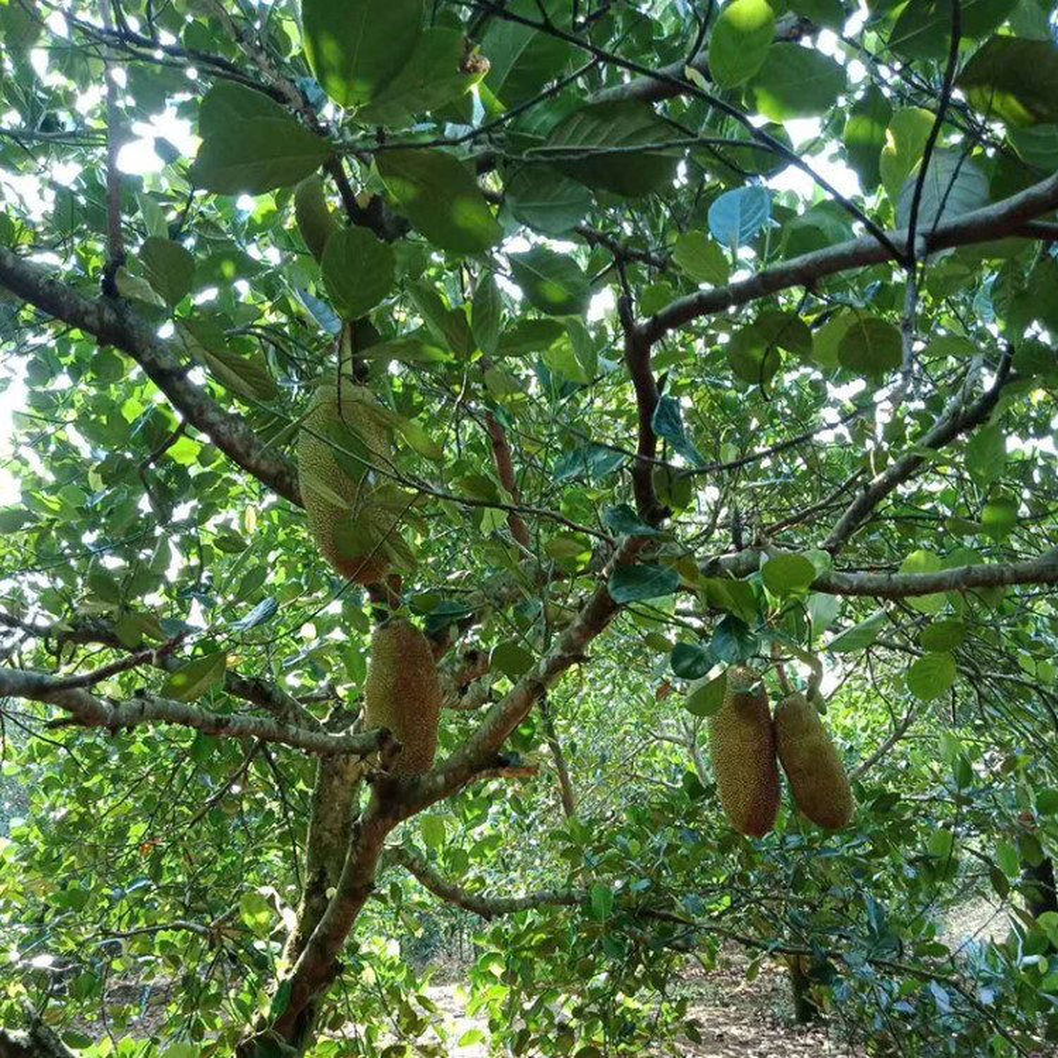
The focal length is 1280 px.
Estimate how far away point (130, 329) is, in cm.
229.8
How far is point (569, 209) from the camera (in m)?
1.689
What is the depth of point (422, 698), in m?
2.886
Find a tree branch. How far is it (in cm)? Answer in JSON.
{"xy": [916, 457], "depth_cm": 249.3}
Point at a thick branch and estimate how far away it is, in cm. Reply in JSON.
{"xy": [525, 691], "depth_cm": 278.3}
